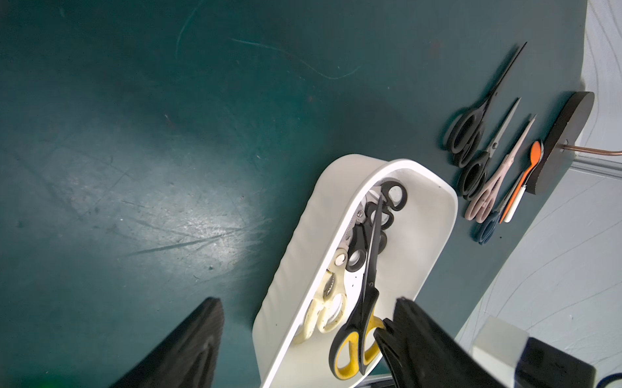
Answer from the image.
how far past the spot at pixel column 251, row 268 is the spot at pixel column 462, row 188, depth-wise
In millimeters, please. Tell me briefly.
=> 132 millimeters.
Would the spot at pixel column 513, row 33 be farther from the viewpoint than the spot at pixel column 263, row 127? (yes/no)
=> yes
